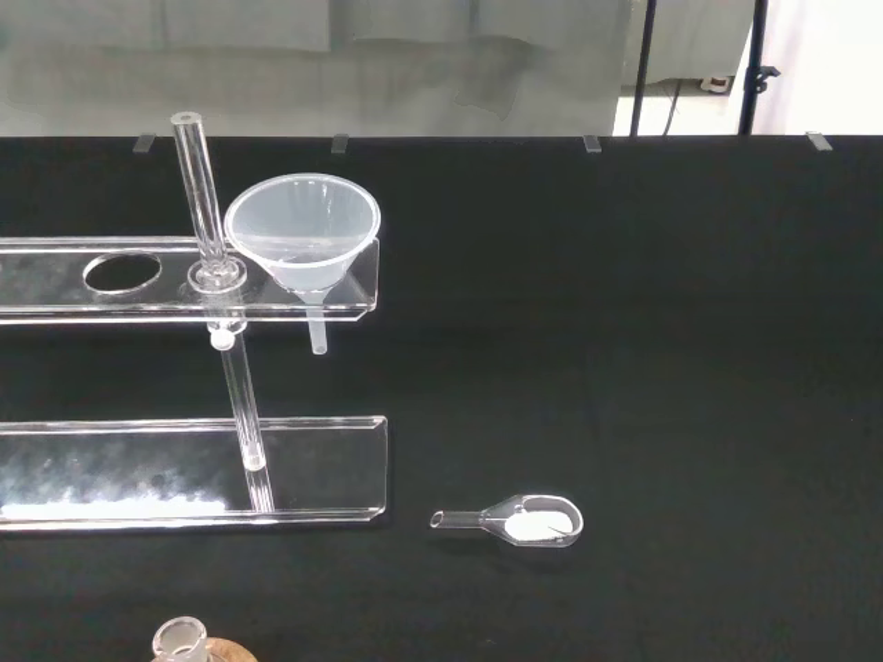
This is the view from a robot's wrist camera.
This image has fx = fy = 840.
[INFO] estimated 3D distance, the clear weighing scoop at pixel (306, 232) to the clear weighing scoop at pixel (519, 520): 0.251 m.
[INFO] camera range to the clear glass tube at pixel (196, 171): 0.471 m.
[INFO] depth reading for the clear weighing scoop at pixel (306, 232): 0.529 m.
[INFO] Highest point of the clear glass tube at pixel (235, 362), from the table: 0.129 m.
